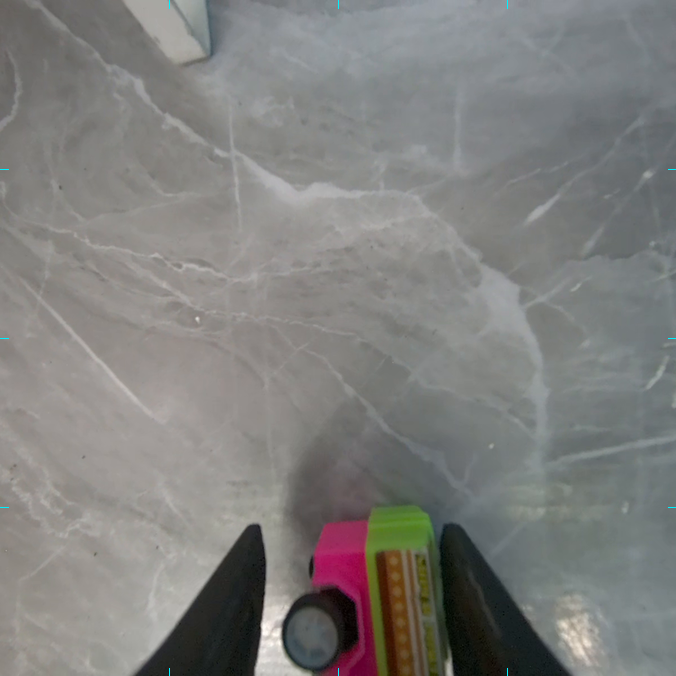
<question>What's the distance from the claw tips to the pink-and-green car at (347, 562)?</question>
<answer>0.9 cm</answer>
